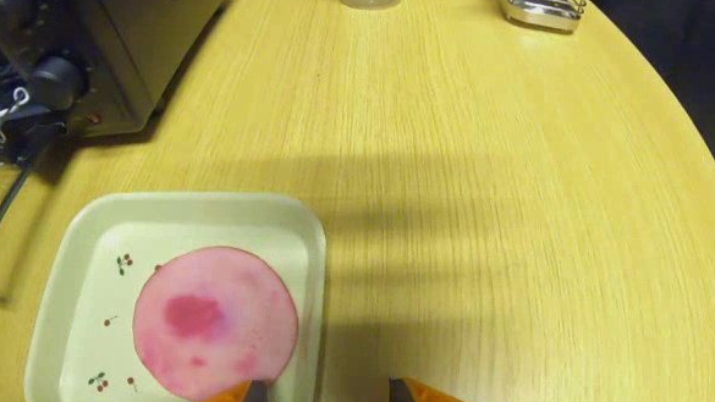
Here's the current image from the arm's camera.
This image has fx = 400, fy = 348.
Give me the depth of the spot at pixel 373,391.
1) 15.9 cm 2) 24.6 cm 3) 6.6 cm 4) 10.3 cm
1
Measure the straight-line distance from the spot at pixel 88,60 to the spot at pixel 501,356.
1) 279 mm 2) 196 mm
1
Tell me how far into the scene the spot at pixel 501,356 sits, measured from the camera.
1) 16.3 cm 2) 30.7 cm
1
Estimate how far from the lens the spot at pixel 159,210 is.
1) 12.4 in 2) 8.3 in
2
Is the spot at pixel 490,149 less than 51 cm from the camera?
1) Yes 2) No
1
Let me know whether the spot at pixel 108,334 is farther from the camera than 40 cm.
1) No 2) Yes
1
